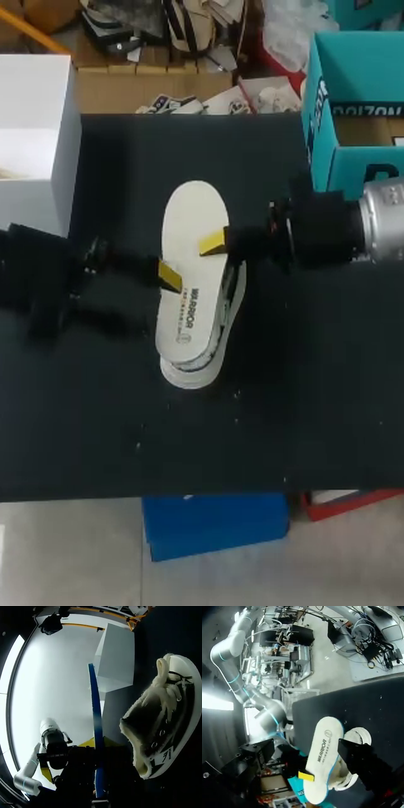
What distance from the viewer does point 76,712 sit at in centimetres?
148.6

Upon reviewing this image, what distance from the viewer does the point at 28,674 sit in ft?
4.144

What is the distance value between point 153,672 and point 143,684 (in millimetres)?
56

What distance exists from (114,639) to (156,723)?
361mm

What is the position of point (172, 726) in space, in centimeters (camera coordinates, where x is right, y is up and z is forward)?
(9.3, -2.6, 9.0)

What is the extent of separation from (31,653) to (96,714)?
2.167 meters

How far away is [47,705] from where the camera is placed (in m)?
1.391

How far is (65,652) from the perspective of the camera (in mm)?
1350

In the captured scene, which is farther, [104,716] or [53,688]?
[53,688]

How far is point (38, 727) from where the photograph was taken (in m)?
1.388

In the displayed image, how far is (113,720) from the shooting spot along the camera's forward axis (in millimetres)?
475

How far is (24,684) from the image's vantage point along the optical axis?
1.267 m

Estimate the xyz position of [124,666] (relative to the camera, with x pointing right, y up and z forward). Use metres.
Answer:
(0.090, 0.156, 0.314)

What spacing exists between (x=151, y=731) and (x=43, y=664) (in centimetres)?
185.2

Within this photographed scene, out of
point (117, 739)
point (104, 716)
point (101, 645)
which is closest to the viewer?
point (117, 739)

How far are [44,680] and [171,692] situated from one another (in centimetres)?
172.5

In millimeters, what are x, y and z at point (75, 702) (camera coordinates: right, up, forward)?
(-421, 71, 1469)

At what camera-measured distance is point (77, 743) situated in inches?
59.75

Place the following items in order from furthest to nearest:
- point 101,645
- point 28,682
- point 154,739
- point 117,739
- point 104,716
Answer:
1. point 28,682
2. point 104,716
3. point 101,645
4. point 117,739
5. point 154,739

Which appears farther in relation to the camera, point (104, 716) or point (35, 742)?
point (35, 742)

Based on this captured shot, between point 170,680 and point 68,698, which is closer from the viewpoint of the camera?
point 170,680

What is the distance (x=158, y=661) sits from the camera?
96 millimetres

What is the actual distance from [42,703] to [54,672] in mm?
586
